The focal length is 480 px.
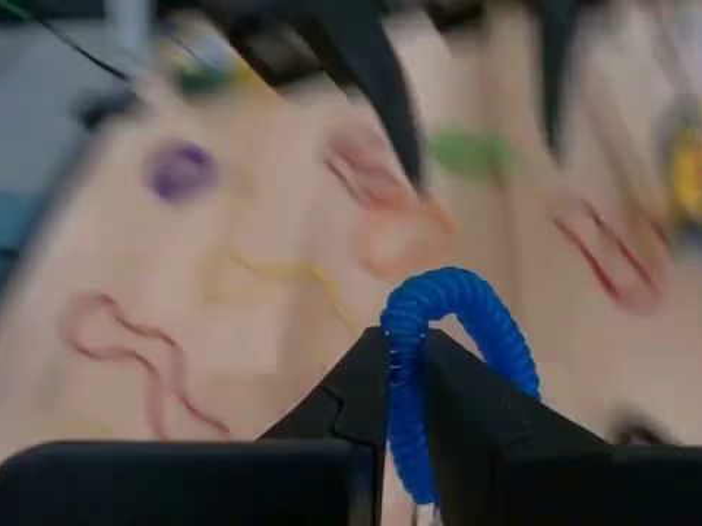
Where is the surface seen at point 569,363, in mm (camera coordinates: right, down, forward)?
(116, 53, 247)

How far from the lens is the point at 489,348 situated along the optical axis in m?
0.110

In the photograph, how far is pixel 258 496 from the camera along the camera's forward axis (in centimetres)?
3.4

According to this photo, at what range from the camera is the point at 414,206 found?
327 millimetres

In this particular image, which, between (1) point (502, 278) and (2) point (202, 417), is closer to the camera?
(2) point (202, 417)

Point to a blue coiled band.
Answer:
(502,342)

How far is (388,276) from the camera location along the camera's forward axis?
0.967 feet

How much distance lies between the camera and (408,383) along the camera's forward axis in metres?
0.100

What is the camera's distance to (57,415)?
268 millimetres

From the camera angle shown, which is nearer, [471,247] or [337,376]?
[337,376]

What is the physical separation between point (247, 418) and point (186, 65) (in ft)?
1.069

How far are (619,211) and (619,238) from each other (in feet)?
0.077

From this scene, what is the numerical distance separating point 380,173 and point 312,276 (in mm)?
100

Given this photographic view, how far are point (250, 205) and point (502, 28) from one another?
0.978 ft

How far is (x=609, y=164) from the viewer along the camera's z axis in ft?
1.075

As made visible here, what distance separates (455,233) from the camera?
30.8cm

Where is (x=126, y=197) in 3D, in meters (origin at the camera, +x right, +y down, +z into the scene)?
(-0.171, -0.050, 0.369)

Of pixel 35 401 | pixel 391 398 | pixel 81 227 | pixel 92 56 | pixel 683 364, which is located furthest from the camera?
pixel 92 56
